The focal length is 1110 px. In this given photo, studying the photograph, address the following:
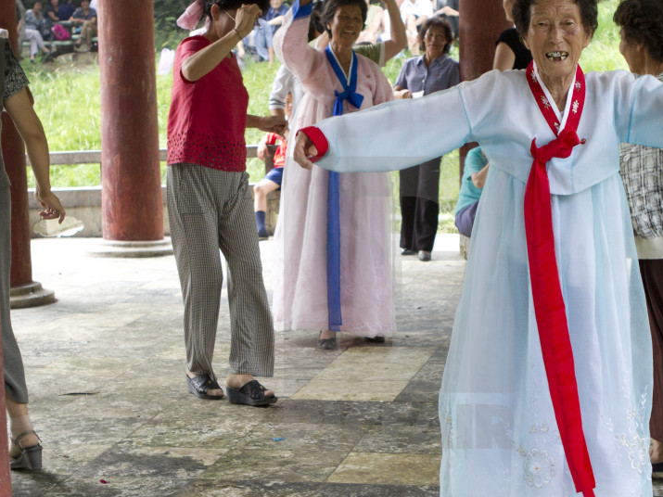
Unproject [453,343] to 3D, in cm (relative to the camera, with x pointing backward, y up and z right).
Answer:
(-315, -27, 35)

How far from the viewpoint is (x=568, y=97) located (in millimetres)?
3016

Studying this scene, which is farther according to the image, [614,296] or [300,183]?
[300,183]

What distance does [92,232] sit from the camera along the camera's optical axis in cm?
1210

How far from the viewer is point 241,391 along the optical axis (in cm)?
512

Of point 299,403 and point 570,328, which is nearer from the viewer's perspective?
point 570,328

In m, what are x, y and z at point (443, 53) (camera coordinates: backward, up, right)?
(-8.69, 1.53, 0.88)

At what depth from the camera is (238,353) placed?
16.9 feet

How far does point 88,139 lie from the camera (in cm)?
1770

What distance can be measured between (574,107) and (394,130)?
0.50 meters

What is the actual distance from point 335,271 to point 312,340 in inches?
23.7

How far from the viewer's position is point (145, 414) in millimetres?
4960

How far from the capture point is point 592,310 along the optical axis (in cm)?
297

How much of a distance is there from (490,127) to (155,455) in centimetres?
206

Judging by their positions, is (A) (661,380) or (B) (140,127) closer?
(A) (661,380)

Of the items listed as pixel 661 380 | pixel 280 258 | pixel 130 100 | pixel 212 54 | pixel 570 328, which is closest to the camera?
pixel 570 328

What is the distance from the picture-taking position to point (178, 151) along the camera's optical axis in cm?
503

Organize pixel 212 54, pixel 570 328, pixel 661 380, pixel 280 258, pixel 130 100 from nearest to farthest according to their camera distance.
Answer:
pixel 570 328
pixel 661 380
pixel 212 54
pixel 280 258
pixel 130 100

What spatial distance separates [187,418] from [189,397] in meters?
0.38

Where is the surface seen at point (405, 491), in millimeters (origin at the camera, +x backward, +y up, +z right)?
(-3823, -841, 256)

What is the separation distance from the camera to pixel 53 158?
14.0m

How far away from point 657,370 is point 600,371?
0.73 meters

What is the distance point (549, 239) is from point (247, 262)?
2.41m
